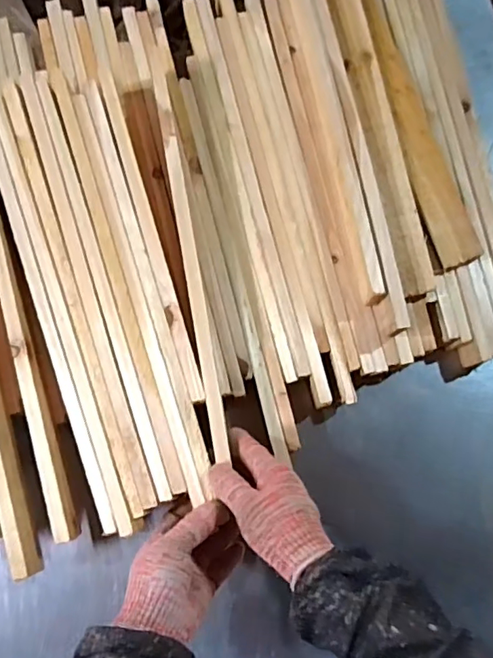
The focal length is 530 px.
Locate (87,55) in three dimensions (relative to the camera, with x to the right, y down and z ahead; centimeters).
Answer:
(-19.5, -33.3, 68.7)

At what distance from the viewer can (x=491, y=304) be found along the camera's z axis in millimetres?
618

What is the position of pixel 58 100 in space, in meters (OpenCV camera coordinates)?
(-0.209, -0.252, 0.620)

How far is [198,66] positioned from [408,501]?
1.939ft

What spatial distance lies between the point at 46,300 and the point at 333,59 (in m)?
0.424

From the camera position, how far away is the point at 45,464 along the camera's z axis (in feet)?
1.743

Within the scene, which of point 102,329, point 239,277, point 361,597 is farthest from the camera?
point 239,277

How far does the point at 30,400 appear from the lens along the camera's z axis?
540 mm

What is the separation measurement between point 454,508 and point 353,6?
2.019ft

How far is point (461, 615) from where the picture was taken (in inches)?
22.71

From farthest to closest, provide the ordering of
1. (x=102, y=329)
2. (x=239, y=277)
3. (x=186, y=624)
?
(x=239, y=277) → (x=102, y=329) → (x=186, y=624)

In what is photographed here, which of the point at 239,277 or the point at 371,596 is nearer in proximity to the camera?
the point at 371,596

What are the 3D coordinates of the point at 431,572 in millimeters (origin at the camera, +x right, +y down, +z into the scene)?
(216, 285, 591)

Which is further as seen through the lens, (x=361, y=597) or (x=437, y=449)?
(x=437, y=449)

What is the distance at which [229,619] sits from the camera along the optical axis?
579 mm

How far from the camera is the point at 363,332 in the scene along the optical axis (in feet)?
2.003

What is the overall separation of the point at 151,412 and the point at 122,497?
91mm

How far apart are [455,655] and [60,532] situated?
14.81 inches

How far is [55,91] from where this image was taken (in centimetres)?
62.3

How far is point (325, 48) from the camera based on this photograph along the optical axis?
64.3 cm

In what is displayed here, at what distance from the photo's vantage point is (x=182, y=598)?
0.454m

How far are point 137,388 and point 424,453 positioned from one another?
1.152ft

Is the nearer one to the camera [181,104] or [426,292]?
[426,292]
